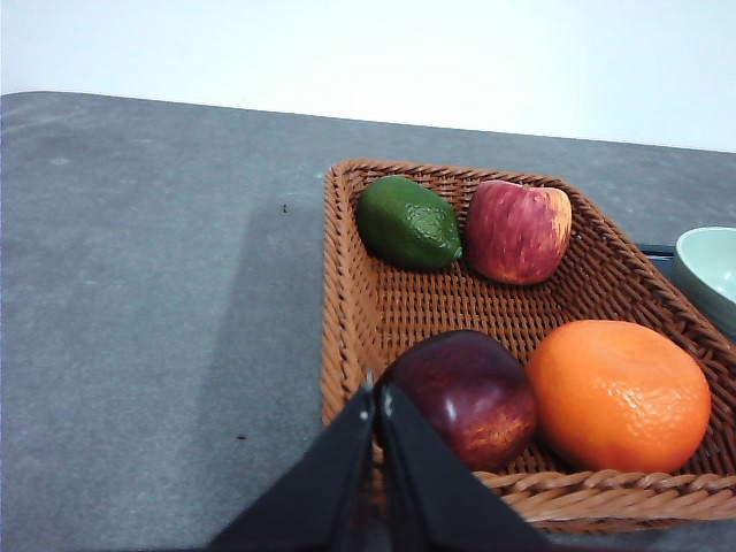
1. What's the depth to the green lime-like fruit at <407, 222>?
The green lime-like fruit at <407, 222> appears at a camera distance of 0.348 meters.
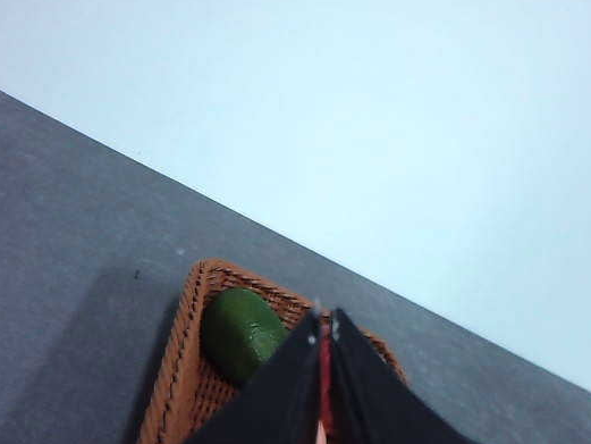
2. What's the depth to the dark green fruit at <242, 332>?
The dark green fruit at <242, 332> appears at a camera distance of 0.378 meters.
